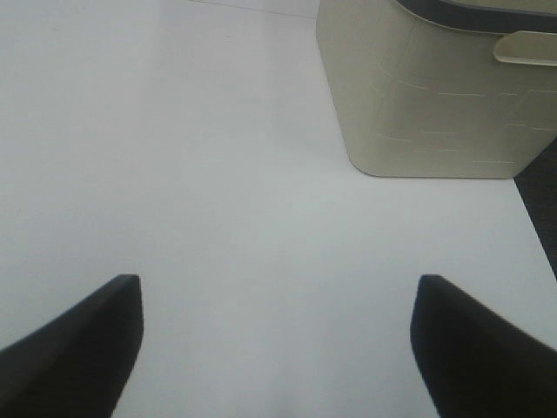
the surface at (220, 398) to the surface at (524, 293) dist:
30.3cm
est. distance the surface at (249, 305) to the surface at (248, 253):
5.1cm
the surface at (524, 293) observed depth:
42.6cm
the surface at (479, 184) distance to camera:
51.1cm
